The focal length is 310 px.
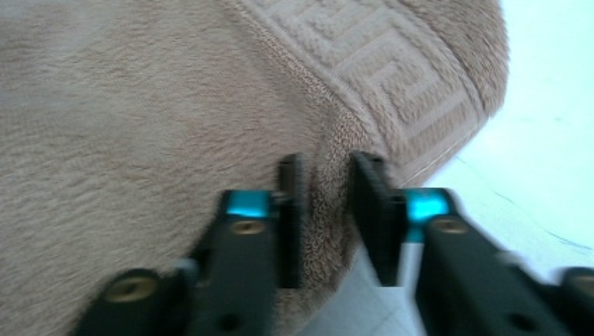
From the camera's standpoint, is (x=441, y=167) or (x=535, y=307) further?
(x=441, y=167)

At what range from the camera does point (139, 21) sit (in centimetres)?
14.0

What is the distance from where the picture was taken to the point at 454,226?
67mm

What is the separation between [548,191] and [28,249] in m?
0.178

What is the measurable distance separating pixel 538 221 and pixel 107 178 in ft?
0.499

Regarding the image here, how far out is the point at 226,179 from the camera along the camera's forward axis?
102 mm

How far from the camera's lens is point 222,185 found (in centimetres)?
10.1

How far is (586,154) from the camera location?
11.5 centimetres

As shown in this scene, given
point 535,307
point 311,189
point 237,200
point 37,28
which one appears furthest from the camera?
point 37,28

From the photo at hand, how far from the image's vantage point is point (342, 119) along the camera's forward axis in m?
0.104

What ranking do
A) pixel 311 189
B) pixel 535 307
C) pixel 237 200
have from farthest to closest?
pixel 311 189 > pixel 237 200 > pixel 535 307

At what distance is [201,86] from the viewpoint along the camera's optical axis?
0.403 ft

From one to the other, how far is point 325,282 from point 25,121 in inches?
5.00

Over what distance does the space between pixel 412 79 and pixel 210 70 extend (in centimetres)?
8.0

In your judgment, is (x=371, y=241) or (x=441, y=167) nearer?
(x=371, y=241)

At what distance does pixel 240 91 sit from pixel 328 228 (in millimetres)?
64

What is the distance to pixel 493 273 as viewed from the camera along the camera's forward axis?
0.054 meters

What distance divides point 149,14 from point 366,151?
124 mm

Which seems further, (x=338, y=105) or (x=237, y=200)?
(x=338, y=105)

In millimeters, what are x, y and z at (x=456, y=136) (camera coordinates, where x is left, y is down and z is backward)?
(-54, -11, -102)

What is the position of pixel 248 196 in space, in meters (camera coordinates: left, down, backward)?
(0.012, 0.007, -0.077)

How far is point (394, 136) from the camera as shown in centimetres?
10.0

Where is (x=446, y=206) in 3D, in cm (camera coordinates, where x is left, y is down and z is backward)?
(-3.6, 0.9, -7.3)
